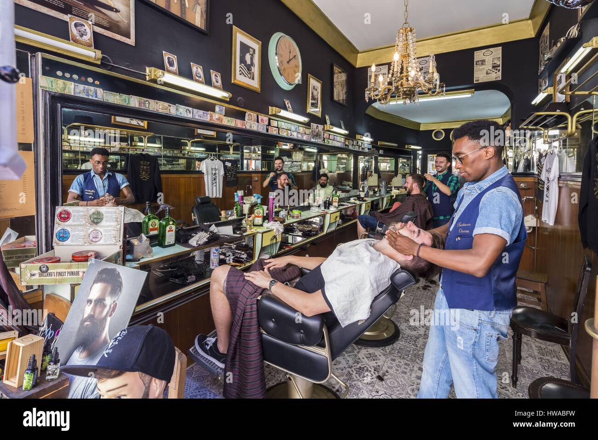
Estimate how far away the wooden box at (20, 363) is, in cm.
111.0
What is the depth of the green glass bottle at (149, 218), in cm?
232.8
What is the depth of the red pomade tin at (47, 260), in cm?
146.8
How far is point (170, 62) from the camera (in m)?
2.404
